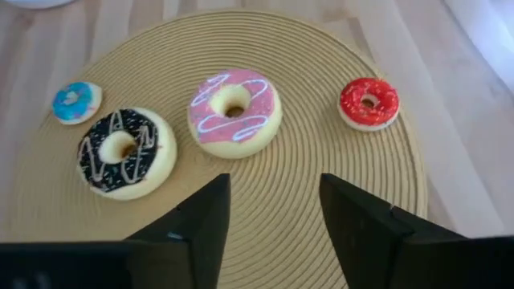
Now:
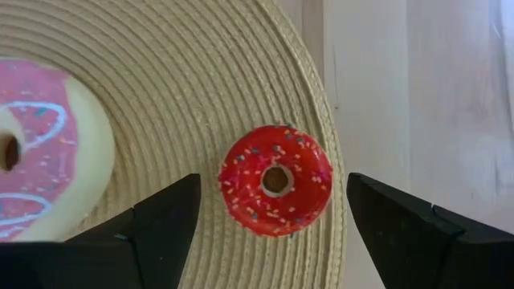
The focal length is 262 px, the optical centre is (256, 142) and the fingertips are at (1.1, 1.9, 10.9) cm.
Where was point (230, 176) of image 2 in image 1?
[346, 99]
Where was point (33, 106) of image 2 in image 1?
[253, 81]
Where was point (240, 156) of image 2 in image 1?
[349, 90]
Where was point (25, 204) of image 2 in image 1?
[257, 120]
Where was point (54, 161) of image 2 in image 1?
[267, 100]
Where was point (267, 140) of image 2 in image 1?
[360, 81]
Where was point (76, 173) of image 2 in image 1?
[276, 105]
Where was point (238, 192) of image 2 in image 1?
[353, 104]
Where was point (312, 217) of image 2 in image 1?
[393, 109]
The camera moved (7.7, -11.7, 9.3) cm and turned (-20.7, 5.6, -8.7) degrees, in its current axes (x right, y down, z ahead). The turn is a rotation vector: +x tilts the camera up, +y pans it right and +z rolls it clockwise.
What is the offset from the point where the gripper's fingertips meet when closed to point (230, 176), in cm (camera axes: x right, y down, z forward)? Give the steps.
In image 1: (346, 99)
Lens distortion: small
With the camera's turn undone = (346, 99) rotated by (20.7, -5.6, 8.7) degrees = (341, 9)
Parallax in y = 9 − 176 = -167 px
Pixels from centre = 9 − 142 = -133 px
Depth = (focal length × move down − pixels from centre × move ahead) / parallax = (262 × (-11.7) − (-133) × 9.3) / (-167) = (-3065.4 − (-1236.9)) / (-167) = -1828.5 / (-167) = 10.9 cm
Right of the camera = (x − centre x) × depth / focal length = (230 − 256) × 10.9 / 262 = -1.1 cm
Down from the camera = (y − centre y) × depth / focal length = (176 − 142) × 10.9 / 262 = 1.4 cm
Offset = (right, down, depth) − fingertips = (-1.1, 1.4, 10.9) − (1.1, 1.9, 10.9) = (-2.2, -0.5, 0.0) cm
Is that point where the fingertips would close? maybe
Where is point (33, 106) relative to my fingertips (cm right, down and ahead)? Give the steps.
In image 1: (253, 81)
Lens distortion: small
With the camera's turn undone = (253, 81) rotated by (20.7, -5.6, 8.7) degrees = (243, -36)
Parallax in x = 243 − 33 = 210 px
Pixels from centre = 243 − 256 = -13 px
Depth = (focal length × move right − pixels from centre × move ahead) / parallax = (262 × 7.7 − (-13) × 9.3) / 210 = (2017.4 − (-120.9)) / 210 = 2138.3 / 210 = 10.2 cm
Right of the camera = (x − centre x) × depth / focal length = (33 − 256) × 10.2 / 262 = -8.7 cm
Down from the camera = (y − centre y) × depth / focal length = (106 − 142) × 10.2 / 262 = -1.4 cm
Offset = (right, down, depth) − fingertips = (-8.7, -1.4, 10.2) − (1.1, 1.9, 10.9) = (-9.8, -3.3, -0.7) cm
Is that point where the fingertips would close? no
